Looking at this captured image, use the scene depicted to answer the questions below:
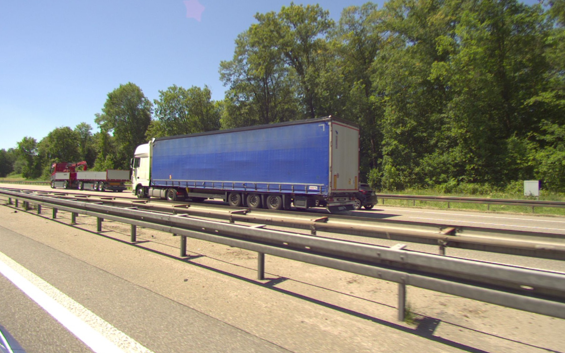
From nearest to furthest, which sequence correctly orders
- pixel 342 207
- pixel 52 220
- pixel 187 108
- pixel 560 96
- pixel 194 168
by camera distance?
1. pixel 52 220
2. pixel 342 207
3. pixel 194 168
4. pixel 560 96
5. pixel 187 108

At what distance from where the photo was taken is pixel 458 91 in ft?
118

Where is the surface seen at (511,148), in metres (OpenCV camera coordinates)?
(23.44, -2.78, 35.49)

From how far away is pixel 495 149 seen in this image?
33155 millimetres

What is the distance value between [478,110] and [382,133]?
25.3 metres

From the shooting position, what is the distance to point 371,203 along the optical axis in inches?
483

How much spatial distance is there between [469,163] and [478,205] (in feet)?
38.3

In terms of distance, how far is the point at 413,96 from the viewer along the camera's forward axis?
132 ft

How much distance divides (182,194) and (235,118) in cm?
4111

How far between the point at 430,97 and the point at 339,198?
33.4m

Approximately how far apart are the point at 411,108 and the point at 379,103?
918 cm

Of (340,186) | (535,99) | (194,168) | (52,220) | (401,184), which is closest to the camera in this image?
(52,220)

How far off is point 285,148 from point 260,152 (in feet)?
4.81

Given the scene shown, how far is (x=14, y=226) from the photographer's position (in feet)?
31.0

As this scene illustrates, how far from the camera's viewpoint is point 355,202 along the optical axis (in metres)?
13.4

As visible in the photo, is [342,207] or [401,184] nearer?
[401,184]

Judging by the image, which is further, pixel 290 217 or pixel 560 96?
pixel 560 96

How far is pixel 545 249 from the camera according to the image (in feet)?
12.8

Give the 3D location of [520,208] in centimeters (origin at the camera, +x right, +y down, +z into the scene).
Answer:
(1447, 191, 2118)

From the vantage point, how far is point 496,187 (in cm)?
3133

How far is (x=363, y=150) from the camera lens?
41.2ft

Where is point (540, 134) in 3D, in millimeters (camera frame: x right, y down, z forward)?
(26221, -4200, 35412)

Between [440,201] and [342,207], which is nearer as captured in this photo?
[342,207]
